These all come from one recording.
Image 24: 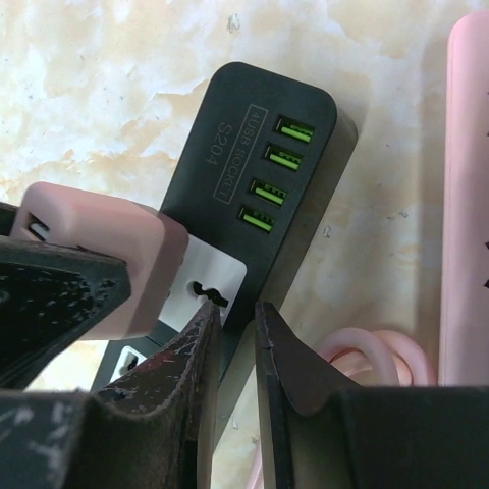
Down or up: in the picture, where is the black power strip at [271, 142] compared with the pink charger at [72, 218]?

up

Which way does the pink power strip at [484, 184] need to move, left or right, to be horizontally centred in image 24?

left

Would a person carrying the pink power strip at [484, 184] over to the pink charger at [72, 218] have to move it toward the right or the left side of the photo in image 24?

left

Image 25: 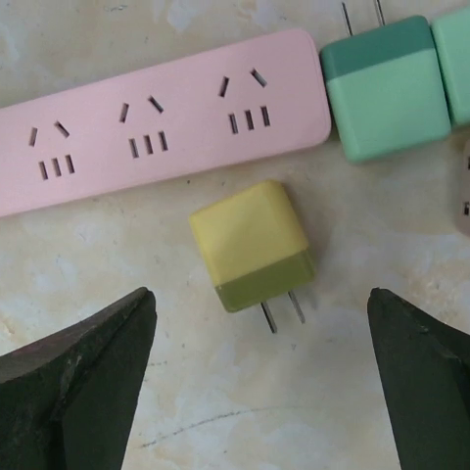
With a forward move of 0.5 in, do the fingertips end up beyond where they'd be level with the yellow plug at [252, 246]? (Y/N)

N

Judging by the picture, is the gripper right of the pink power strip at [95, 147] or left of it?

right

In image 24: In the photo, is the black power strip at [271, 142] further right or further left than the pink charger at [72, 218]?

right

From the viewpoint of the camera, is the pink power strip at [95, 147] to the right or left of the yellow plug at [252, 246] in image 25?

left

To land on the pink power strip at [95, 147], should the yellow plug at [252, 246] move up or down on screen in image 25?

up

